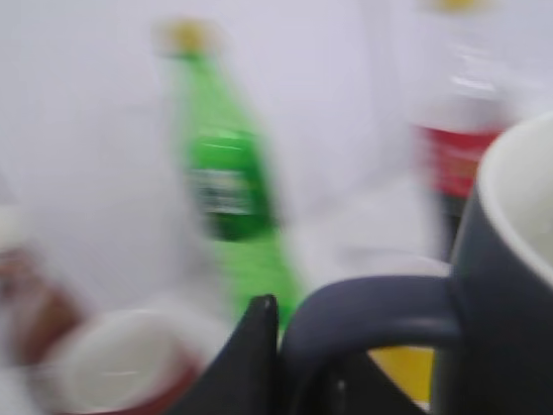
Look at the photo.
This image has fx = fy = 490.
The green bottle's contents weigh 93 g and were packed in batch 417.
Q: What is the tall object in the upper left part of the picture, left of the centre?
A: A green bottle
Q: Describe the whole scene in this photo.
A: Several bottles and cups stand on a pale surface, and the view is tilted and mostly blurry. A green bottle is in the background, with a red and white container to its right and a brown one at the left edge. A dark grey cup with a white inside is close to the camera on the right, and dark shapes rise from the bottom edge.
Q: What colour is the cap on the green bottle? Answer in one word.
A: Yellow
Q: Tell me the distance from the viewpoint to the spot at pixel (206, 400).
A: Its depth is about 7.6 centimeters.
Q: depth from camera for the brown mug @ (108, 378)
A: 29.4 centimeters or so.
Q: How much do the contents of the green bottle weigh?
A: 93 g
